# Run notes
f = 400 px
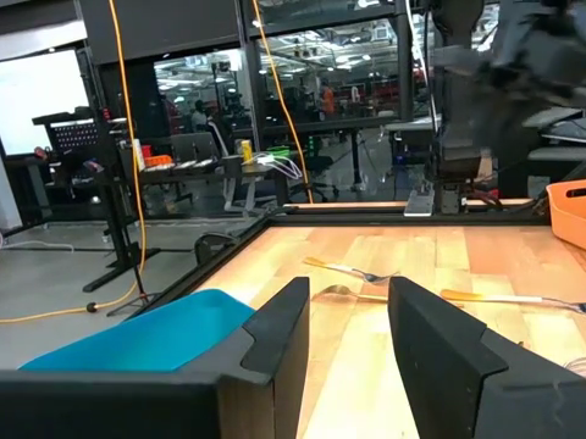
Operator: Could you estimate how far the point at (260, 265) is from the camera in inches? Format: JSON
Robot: {"value_in": 25.3}
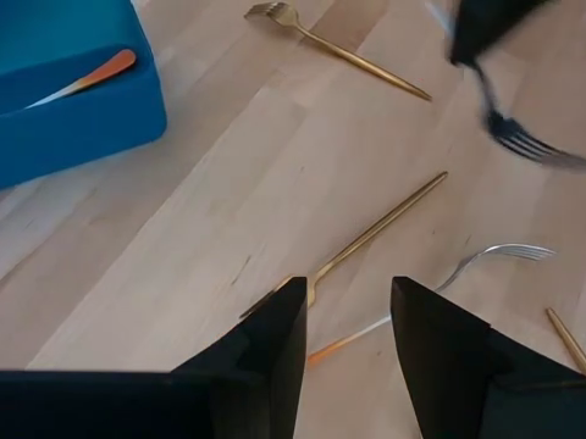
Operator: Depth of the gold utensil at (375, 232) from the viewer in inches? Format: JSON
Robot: {"value_in": 10.8}
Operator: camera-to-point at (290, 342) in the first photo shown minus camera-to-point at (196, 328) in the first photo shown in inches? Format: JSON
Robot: {"value_in": -15.0}
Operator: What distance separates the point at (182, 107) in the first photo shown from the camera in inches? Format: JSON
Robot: {"value_in": 144.8}
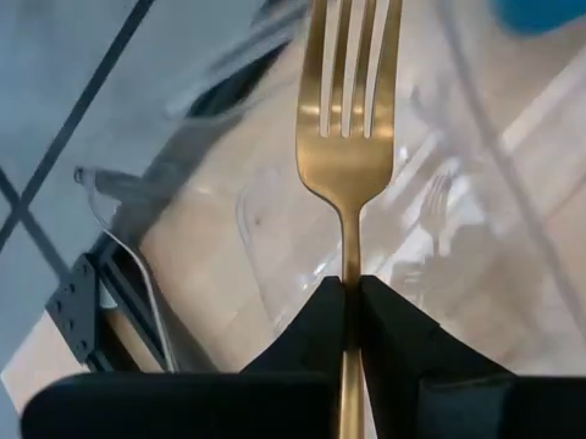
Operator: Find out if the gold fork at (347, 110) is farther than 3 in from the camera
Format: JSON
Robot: {"value": true}
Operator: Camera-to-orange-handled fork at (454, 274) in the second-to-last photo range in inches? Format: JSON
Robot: {"value_in": 10.3}
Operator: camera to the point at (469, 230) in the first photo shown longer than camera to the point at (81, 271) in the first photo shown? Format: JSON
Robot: {"value": false}
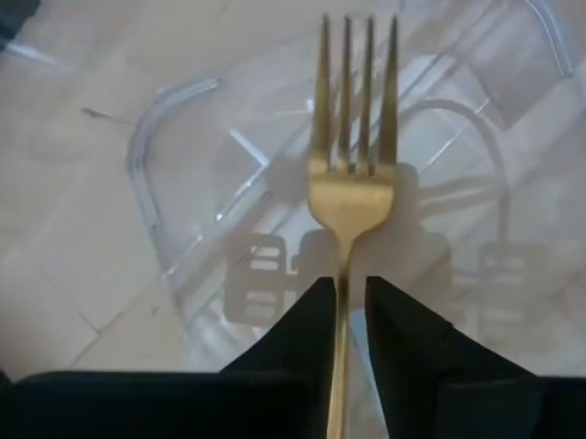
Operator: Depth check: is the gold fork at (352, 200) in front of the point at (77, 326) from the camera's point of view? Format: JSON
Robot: {"value": true}
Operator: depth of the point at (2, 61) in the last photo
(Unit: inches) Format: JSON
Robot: {"value_in": 5.8}
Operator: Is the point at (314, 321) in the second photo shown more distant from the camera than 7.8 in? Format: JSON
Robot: {"value": true}
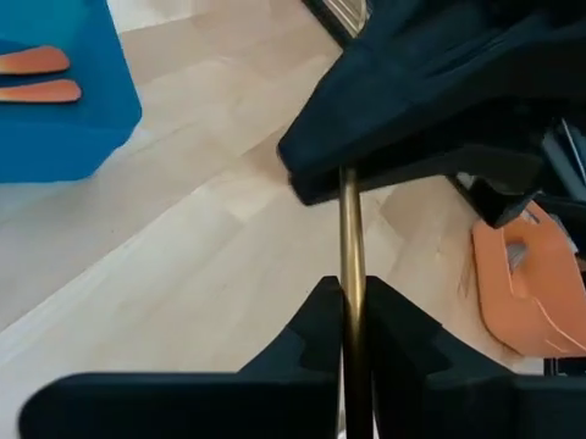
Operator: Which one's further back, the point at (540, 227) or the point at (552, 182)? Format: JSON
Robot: {"value": "point at (552, 182)"}
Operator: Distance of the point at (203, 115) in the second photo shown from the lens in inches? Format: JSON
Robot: {"value_in": 12.3}
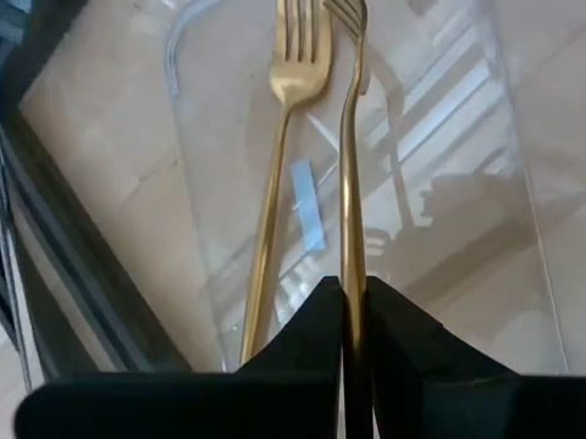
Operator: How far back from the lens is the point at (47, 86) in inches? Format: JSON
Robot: {"value_in": 9.3}
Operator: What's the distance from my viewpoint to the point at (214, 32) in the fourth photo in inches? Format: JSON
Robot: {"value_in": 5.2}
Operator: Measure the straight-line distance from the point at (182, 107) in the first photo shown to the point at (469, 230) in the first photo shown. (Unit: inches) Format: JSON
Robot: {"value_in": 135.6}
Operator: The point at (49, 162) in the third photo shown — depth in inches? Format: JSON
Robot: {"value_in": 63.6}
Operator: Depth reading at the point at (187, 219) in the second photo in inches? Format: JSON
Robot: {"value_in": 10.8}
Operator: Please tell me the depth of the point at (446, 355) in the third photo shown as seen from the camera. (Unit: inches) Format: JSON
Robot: {"value_in": 2.4}
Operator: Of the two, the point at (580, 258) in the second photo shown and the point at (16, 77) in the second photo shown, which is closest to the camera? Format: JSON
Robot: {"value": "point at (580, 258) in the second photo shown"}
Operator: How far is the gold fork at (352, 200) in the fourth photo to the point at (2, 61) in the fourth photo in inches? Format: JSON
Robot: {"value_in": 5.4}
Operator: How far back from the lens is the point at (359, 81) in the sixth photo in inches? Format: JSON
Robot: {"value_in": 6.4}
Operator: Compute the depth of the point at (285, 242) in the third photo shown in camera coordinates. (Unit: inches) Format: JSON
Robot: {"value_in": 10.2}
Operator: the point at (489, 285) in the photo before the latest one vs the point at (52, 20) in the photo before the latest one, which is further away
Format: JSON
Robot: {"value": "point at (489, 285) in the photo before the latest one"}
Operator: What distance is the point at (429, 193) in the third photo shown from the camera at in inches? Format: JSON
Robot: {"value_in": 8.7}
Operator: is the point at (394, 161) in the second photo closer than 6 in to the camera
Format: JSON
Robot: {"value": false}
